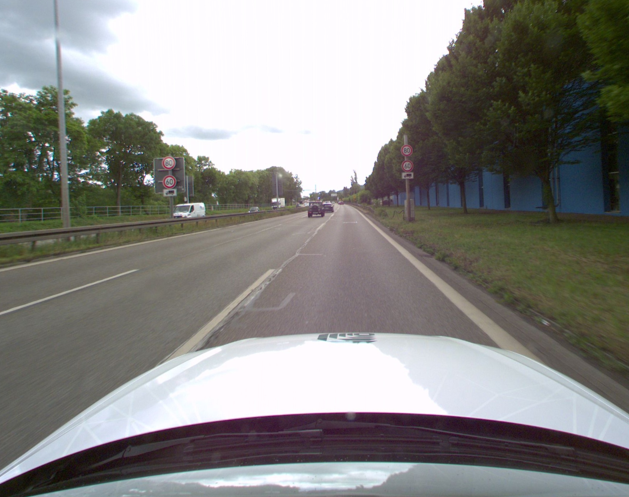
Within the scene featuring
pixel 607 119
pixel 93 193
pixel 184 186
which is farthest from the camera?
pixel 93 193

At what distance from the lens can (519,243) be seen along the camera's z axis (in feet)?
31.7

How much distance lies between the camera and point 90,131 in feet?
139

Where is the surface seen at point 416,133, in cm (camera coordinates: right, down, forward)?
(825, -913, 2660)

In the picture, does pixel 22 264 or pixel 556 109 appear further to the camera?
pixel 556 109

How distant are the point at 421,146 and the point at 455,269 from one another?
20.7 meters

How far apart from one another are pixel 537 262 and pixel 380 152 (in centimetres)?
6116

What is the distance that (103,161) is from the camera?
4118 cm

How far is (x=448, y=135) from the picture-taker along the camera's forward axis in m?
16.1

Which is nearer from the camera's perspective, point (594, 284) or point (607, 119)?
point (594, 284)

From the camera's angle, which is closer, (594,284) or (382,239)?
(594,284)

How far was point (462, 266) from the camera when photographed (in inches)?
308

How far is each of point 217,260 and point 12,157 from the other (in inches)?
1350

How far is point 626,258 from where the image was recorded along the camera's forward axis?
6.83 meters

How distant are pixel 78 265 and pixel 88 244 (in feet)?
14.2

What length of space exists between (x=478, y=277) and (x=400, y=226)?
13121 millimetres

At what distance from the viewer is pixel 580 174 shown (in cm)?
2084

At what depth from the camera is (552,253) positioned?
7.76m

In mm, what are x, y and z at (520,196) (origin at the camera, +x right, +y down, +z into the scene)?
(18097, -4442, 28969)

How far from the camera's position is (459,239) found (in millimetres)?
11542

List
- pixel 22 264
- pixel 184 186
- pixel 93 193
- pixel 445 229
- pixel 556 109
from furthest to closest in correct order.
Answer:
pixel 93 193 > pixel 184 186 > pixel 445 229 > pixel 556 109 > pixel 22 264

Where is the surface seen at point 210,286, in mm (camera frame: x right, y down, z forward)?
(-1901, 656, 6835)

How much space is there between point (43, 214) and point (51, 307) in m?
42.5
